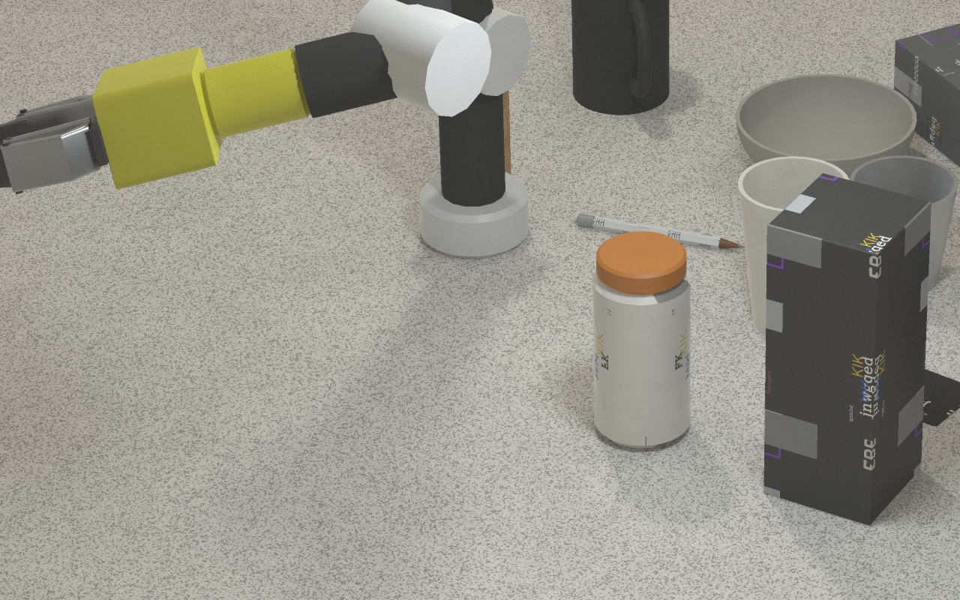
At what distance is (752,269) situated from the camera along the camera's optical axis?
8.292 ft

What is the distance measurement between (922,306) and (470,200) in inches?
16.44

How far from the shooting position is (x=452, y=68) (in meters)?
2.215

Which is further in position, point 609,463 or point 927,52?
point 927,52

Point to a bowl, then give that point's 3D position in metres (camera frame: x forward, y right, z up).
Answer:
(826, 120), at (2.767, 0.254, 0.132)

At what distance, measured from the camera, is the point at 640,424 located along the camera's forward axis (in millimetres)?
2421

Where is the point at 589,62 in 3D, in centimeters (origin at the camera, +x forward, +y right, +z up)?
(280.8, 8.1, 17.7)

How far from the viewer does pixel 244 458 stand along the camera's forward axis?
244.1cm

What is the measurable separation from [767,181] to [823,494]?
10.60 inches

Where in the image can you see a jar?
(642, 340)

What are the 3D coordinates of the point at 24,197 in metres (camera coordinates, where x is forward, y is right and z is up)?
(2.740, -0.331, 0.074)

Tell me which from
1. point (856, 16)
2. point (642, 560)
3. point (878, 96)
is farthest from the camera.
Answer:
point (856, 16)

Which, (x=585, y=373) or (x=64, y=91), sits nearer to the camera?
(x=585, y=373)

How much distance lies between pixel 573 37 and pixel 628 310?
0.486 metres

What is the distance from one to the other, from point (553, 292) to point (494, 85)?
0.149 meters

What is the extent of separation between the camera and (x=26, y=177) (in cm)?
218.7

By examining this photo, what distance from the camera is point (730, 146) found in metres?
2.775

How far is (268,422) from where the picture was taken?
2.477 meters

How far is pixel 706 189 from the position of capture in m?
2.722
